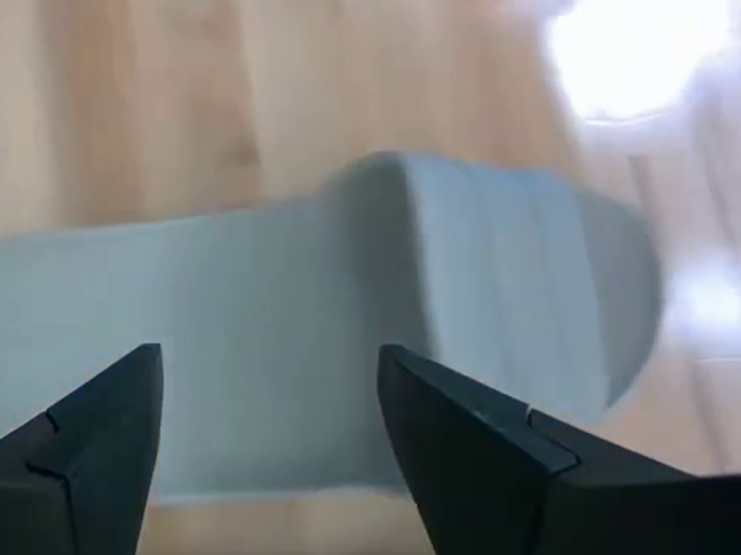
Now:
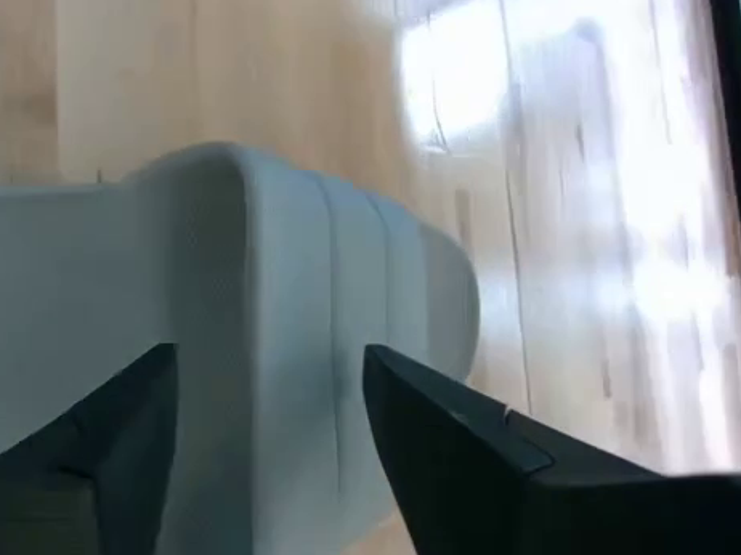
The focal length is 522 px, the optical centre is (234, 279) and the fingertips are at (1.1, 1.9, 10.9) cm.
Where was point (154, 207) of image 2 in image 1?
[339, 215]
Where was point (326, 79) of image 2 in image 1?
[473, 77]
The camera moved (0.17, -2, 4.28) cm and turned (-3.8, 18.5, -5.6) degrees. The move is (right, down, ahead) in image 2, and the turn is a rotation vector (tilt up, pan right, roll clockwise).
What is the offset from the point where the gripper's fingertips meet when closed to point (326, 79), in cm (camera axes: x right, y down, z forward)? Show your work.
Same point in image 1: (473, 77)
Lens distortion: small, but the point shifts too little to triangulate reliably
Estimated depth ≈ 20.1 cm
Right of the camera = (x − centre x) × depth / focal length = (326 − 234) × 20.1 / 522 = 3.5 cm
Down from the camera = (y − centre y) × depth / focal length = (79 − 279) × 20.1 / 522 = -7.7 cm
Offset = (right, down, depth) − fingertips = (3.5, -7.7, 20.1) − (1.1, 1.9, 10.9) = (2.4, -9.6, 9.2) cm
Between the fingers? no
